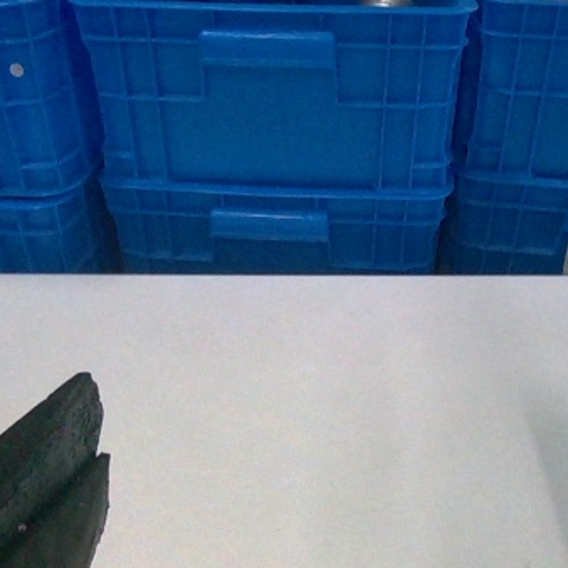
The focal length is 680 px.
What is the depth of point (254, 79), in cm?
54.3
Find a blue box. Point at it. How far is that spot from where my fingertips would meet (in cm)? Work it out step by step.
Where the fingertips would meet: at (382, 382), depth: about 10.0 cm
Blue box: at (326, 89), depth: about 54.5 cm
Ahead = object depth - fingertip depth = 54.5 - 10.0 = 44.5 cm
Right of the fingertips: about -0.6 cm
Down from the fingertips: about -13.4 cm
Straight-line distance = sqrt(ahead^2 + right^2 + down^2) = sqrt(44.5^2 + (-0.6)^2 + (-13.4)^2) = 46.5 cm
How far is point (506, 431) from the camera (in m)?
0.426
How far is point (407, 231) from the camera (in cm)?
61.1
